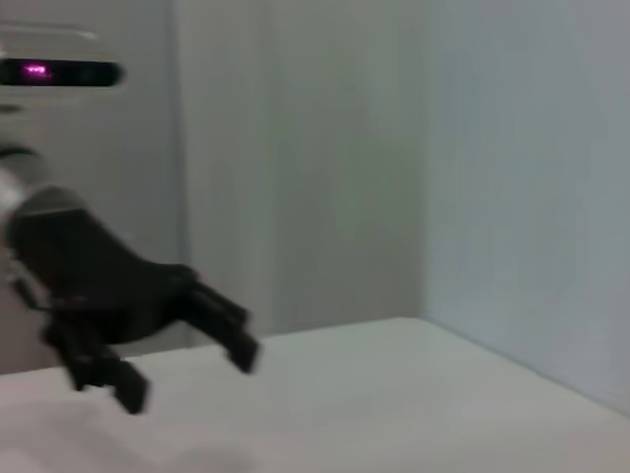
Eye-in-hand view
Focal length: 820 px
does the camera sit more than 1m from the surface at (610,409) no
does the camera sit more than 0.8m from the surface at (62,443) no
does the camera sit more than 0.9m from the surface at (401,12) yes
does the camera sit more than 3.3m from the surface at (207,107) no
